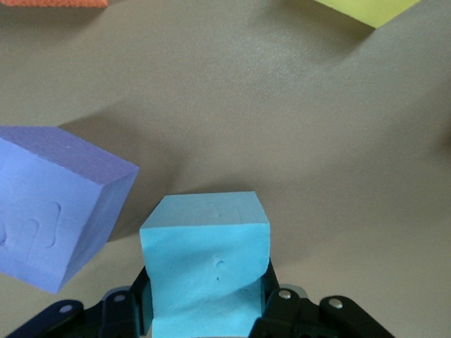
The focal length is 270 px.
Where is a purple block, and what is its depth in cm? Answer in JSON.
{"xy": [65, 188], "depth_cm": 11.9}
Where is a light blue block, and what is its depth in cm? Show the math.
Pixel: (206, 241)
Edges: (145, 267), (267, 263)
Size in the image = √((267 - 145)² + (267 - 263)²) = 122 px
Real size ≈ 5.7 cm
Depth = focal length · real size / size in the image = 270 · 5.7 / 122 = 12.6 cm
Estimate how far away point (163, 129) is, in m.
0.17
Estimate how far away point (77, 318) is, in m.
0.10
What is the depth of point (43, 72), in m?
0.17
